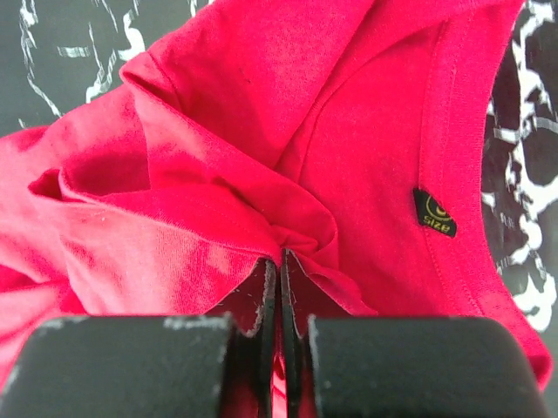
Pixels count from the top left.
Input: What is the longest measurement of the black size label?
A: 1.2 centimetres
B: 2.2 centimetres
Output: B: 2.2 centimetres
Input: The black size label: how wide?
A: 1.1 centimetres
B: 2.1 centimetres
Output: A: 1.1 centimetres
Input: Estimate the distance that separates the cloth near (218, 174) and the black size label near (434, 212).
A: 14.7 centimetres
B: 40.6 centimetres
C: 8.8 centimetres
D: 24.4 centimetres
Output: C: 8.8 centimetres
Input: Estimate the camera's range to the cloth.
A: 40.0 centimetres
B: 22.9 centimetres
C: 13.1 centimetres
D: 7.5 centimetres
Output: C: 13.1 centimetres
